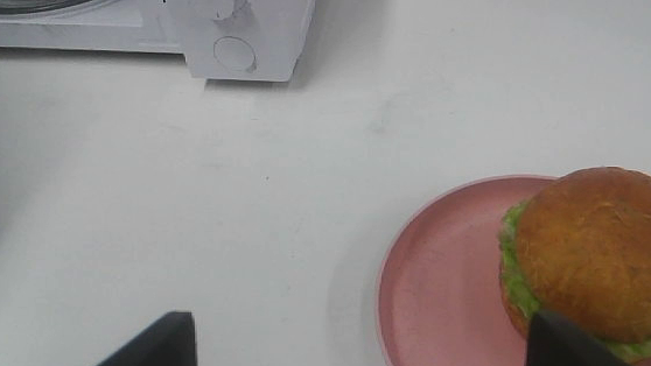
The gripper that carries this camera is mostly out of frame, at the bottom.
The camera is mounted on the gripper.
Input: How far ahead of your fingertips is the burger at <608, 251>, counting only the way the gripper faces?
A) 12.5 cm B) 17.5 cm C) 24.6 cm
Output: B
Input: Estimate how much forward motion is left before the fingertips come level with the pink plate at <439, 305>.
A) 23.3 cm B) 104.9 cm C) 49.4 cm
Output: A
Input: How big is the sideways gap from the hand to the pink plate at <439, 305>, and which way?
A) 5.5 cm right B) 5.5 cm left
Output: A
